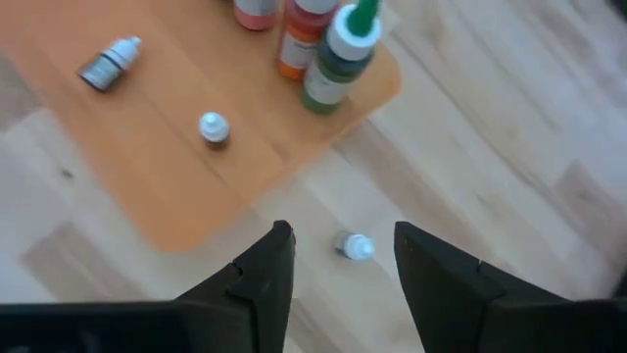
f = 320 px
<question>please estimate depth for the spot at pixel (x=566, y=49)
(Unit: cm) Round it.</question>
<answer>Approximately 33 cm.</answer>
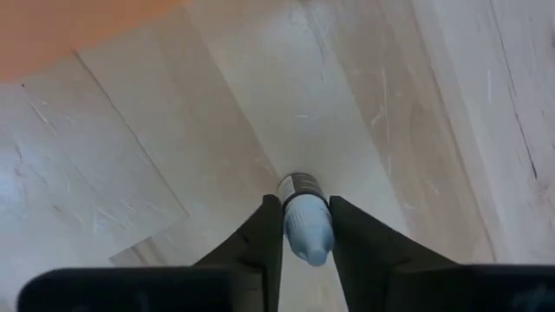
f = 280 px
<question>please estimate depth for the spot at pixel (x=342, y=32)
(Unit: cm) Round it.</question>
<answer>Approximately 11 cm.</answer>
